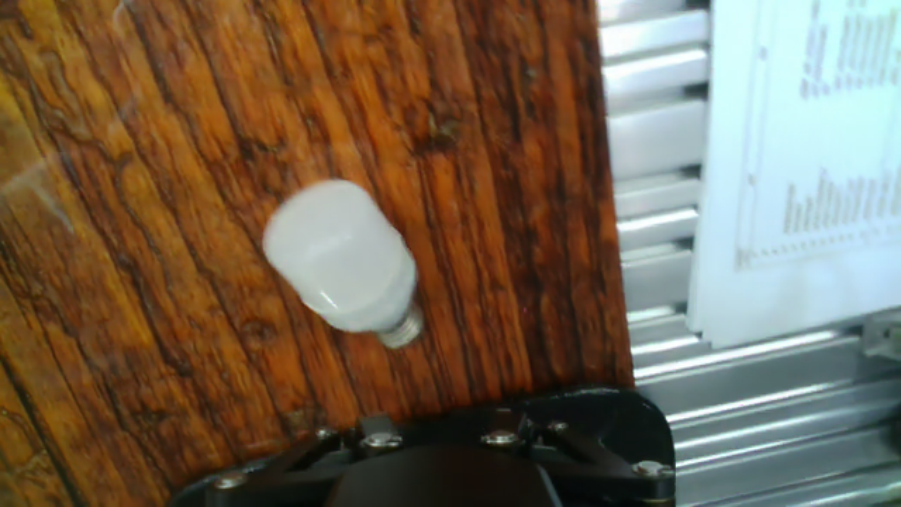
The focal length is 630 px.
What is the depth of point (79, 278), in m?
0.294
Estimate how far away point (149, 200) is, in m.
0.281
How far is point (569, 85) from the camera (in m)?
0.279
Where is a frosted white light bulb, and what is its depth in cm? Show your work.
Pixel: (335, 251)
Endpoints: (307, 305), (396, 231)
Size in pixels = √((396 - 307)² + (305 - 231)²) = 116 px
Real size ≈ 4.7 cm
Distance = focal length × real size / size in pixels = 630 × 4.7 / 116 = 25.5 cm
